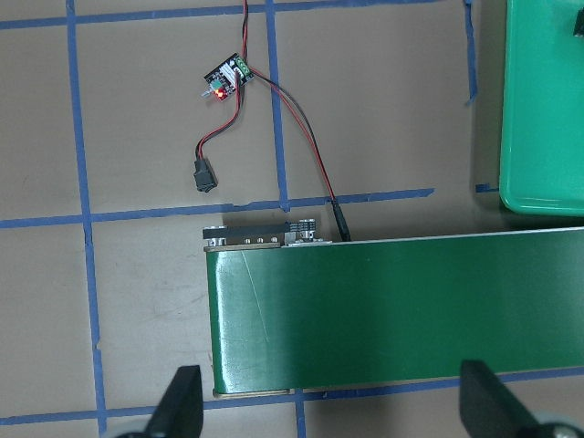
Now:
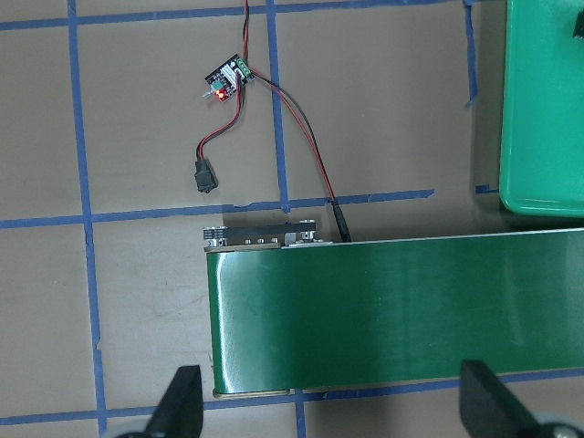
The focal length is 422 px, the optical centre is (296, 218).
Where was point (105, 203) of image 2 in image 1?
[104, 202]
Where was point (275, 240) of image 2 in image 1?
[274, 239]
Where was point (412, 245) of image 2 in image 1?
[412, 244]
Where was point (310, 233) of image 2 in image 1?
[310, 232]
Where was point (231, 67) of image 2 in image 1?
[230, 65]
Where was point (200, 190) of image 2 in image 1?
[199, 189]
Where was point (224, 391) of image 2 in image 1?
[224, 391]
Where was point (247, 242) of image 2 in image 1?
[247, 241]
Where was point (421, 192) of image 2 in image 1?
[421, 192]
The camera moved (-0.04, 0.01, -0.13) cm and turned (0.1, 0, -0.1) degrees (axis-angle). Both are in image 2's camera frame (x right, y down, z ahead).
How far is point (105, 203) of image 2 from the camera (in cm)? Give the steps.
Same point in image 1: (104, 202)
Lens distortion: small
Corrected for the turn = (104, 202) rotated by (-0.1, 0, 0.1) degrees = (104, 202)
Disparity in x = 104 - 105 = -1 px, too small to triangulate
Depth ≈ 51.5 cm
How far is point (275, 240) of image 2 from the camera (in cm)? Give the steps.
Same point in image 1: (274, 239)
Lens distortion: small
Corrected for the turn = (274, 239) rotated by (-0.1, 0, 0.1) degrees = (274, 240)
Disparity in x = 274 - 275 = -1 px, too small to triangulate
Depth ≈ 45.5 cm
